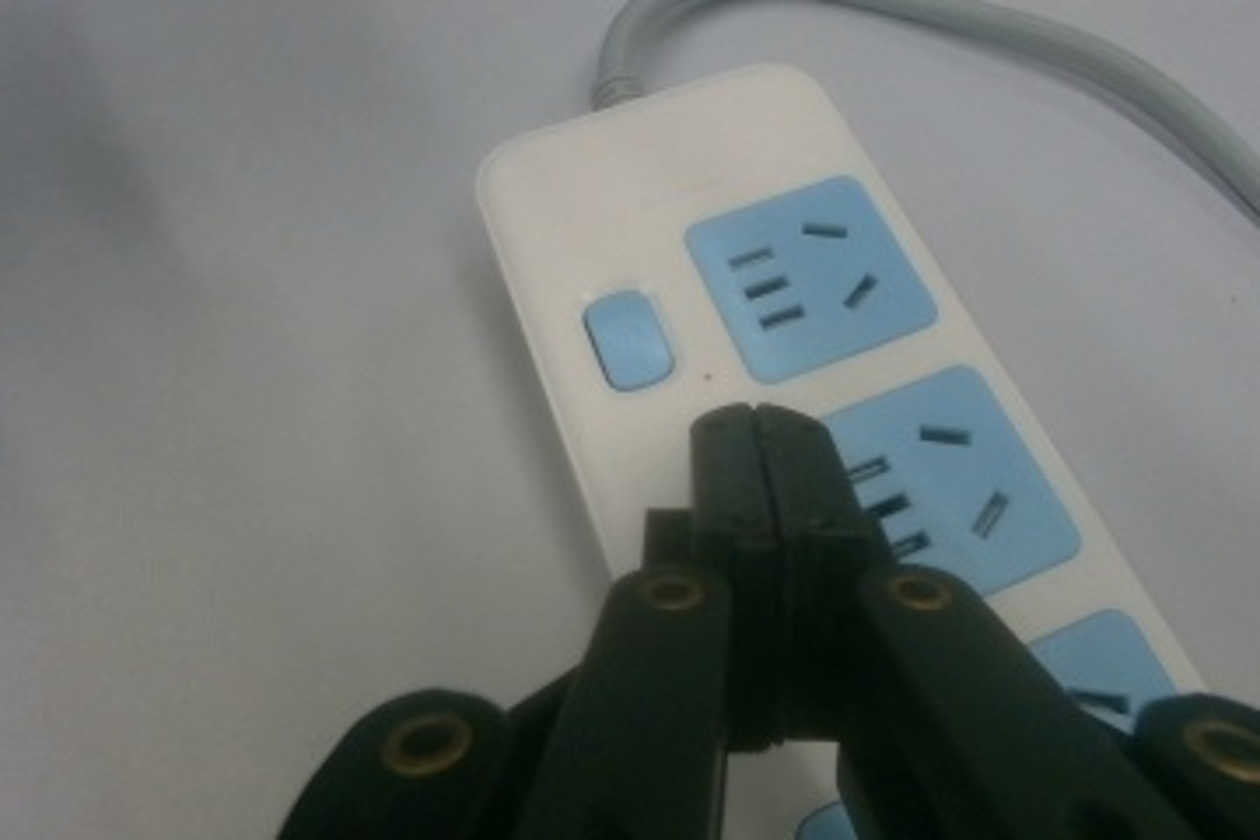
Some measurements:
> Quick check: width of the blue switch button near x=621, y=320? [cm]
About 1.2 centimeters
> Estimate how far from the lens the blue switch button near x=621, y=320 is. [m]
About 0.127 meters
